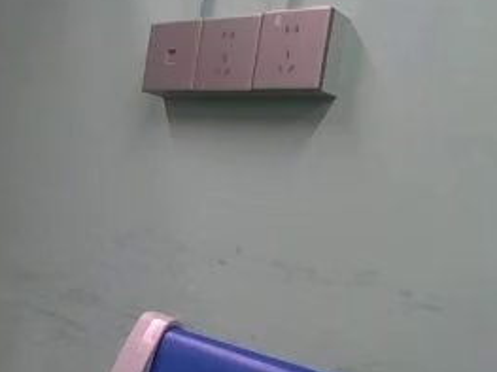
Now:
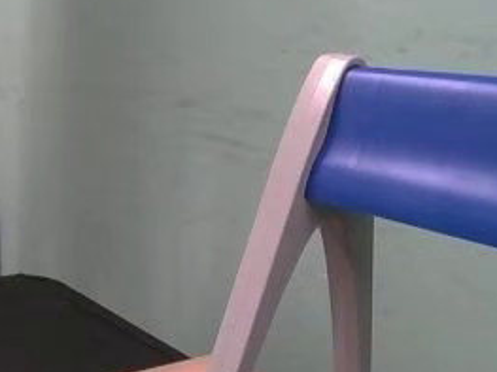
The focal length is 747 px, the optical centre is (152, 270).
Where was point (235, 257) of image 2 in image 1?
out of view
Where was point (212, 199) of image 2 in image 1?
out of view
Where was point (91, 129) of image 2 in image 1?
out of view
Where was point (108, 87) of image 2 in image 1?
out of view
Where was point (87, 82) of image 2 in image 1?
out of view
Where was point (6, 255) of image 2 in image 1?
out of view
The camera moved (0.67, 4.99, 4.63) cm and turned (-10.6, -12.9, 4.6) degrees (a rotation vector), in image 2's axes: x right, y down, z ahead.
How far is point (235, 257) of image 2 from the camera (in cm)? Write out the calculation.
Match in image 1: out of view, so can't triangulate
Estimated depth ≈ 107.0 cm
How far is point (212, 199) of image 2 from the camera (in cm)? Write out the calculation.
Match in image 1: out of view, so can't triangulate
Estimated depth ≈ 109.7 cm
